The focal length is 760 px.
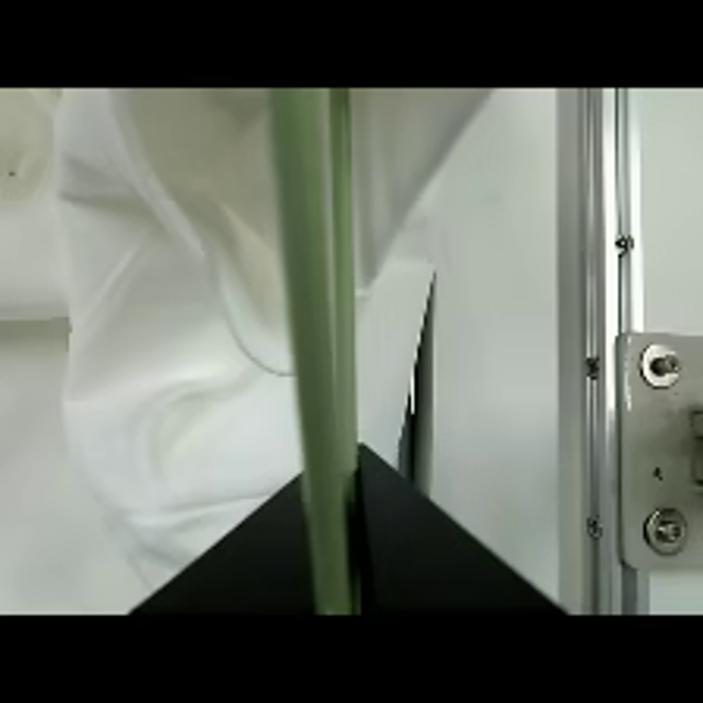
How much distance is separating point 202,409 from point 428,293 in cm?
10.5

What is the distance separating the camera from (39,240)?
0.270 metres

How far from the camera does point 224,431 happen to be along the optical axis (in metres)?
0.275

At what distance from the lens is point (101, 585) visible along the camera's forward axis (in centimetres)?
27.3

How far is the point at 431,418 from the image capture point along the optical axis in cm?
31.1

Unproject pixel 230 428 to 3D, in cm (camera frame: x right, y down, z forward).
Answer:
(-3.5, 2.4, 27.6)

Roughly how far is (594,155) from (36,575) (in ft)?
0.935

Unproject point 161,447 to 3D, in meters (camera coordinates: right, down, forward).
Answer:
(-0.060, 0.030, 0.270)

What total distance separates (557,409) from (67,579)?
0.209m

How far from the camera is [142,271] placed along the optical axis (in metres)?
0.272

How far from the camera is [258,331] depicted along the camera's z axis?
278mm

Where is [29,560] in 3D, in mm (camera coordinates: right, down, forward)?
(-106, 70, 268)

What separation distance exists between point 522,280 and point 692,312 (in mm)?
83

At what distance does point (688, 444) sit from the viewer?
31.6 centimetres

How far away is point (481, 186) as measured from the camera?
326 millimetres

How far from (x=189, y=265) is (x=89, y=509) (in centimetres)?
9.6

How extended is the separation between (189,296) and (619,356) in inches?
7.06

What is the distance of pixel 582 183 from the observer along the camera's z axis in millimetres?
333
